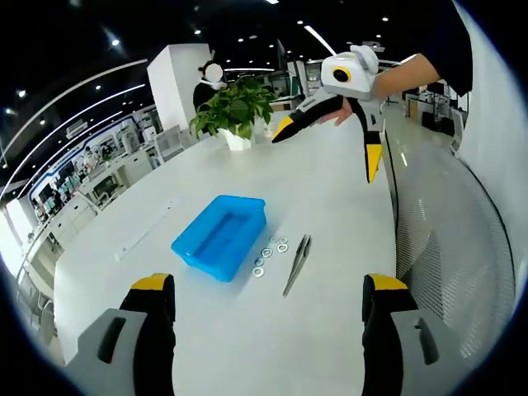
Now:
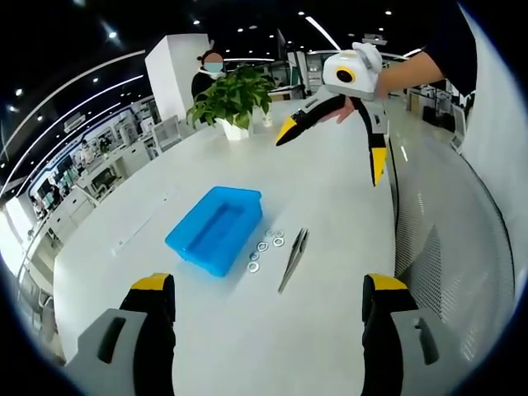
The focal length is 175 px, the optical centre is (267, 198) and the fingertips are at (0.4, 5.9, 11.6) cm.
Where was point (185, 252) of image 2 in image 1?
[190, 257]
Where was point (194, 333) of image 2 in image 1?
[197, 336]
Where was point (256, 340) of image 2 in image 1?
[261, 342]
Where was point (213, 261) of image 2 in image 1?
[218, 267]
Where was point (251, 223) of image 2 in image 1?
[255, 230]
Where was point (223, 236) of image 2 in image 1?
[228, 243]
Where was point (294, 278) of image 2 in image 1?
[298, 282]
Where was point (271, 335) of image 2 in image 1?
[275, 337]
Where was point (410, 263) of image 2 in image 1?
[410, 267]
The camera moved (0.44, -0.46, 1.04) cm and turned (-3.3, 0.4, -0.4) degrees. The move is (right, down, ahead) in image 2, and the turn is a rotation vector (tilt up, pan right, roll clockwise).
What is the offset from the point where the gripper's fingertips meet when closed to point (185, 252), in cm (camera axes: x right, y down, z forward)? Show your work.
Match in image 1: (190, 257)
Lens distortion: too large to triangulate
Depth by eye ~ 23.5 cm
Right of the camera ~ -12.5 cm
Down from the camera ~ 8.1 cm
Offset = (right, down, depth) - fingertips = (-12.5, 8.1, 23.5) - (0.4, 5.9, 11.6) = (-12.9, 2.2, 11.9) cm
Between the fingers? no
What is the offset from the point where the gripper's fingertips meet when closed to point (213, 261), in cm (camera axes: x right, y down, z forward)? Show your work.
Match in image 1: (218, 267)
Lens distortion: small
With the camera's turn undone = (218, 267) rotated by (3.3, -0.4, 0.4) degrees = (217, 255)
Disparity in y = 255 - 261 = -6 px, too small to triangulate
Depth by eye ~ 22.1 cm
Right of the camera ~ -7.5 cm
Down from the camera ~ 8.7 cm
Offset = (right, down, depth) - fingertips = (-7.5, 8.7, 22.1) - (0.4, 5.9, 11.6) = (-7.9, 2.8, 10.5) cm
Between the fingers? no
